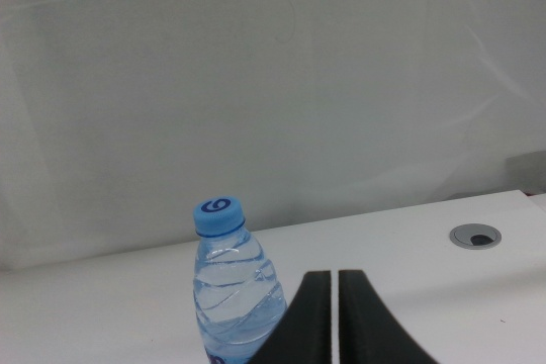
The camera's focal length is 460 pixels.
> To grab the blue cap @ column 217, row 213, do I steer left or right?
left
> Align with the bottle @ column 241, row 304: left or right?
left
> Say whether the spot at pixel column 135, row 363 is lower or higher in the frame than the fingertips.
lower
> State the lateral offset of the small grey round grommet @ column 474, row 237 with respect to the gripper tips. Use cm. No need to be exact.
17 to the right
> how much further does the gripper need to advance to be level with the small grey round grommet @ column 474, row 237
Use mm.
378
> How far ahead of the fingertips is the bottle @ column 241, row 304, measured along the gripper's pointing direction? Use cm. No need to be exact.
14
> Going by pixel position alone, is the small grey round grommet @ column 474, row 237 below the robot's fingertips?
no
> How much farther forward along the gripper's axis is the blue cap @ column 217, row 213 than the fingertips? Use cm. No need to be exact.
15
